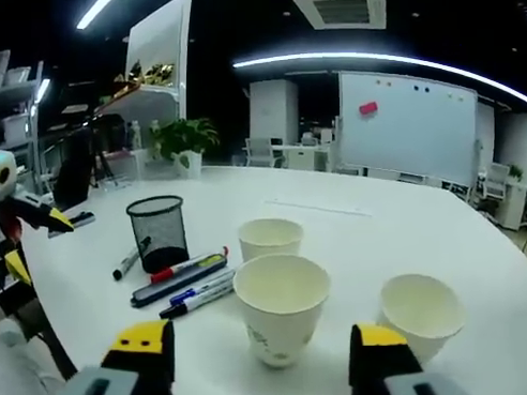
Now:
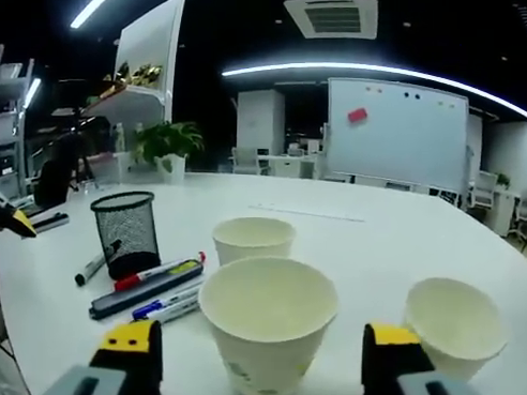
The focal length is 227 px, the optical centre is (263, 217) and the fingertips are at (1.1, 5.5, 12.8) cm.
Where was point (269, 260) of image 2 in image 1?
[282, 257]
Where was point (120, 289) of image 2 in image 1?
[156, 281]
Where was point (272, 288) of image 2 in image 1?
[284, 278]
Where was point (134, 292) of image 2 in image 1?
[169, 283]
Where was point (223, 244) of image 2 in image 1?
[245, 243]
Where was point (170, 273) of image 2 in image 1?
[199, 266]
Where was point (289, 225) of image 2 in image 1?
[299, 226]
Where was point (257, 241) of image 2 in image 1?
[272, 240]
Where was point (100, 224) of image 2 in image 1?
[135, 226]
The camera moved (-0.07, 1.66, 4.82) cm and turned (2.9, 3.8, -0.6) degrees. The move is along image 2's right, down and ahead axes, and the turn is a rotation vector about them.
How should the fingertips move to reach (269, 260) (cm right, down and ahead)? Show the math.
In image 1: (282, 257)
Lens distortion: small
Without the rotation = (282, 257) rotated by (-2.9, -3.8, 0.6) degrees = (267, 269)
Disparity in y = 269 − 260 = 9 px, too small to triangulate
Depth ≈ 14.3 cm
Right of the camera = (x − centre x) × depth / focal length = (269 − 263) × 14.3 / 227 = 0.4 cm
Down from the camera = (y − centre y) × depth / focal length = (260 − 217) × 14.3 / 227 = 2.7 cm
Offset = (right, down, depth) − fingertips = (0.4, 2.7, 14.3) − (1.1, 5.5, 12.8) = (-0.7, -2.8, 1.5) cm
Between the fingers? no
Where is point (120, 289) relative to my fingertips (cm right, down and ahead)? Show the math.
In image 1: (156, 281)
Lens distortion: too large to triangulate
Depth ≈ 20.7 cm
Right of the camera ≈ -16.0 cm
Down from the camera ≈ 8.0 cm
Offset = (right, down, depth) − fingertips = (-16.0, 8.0, 20.7) − (1.1, 5.5, 12.8) = (-17.1, 2.5, 7.9) cm
Between the fingers? no
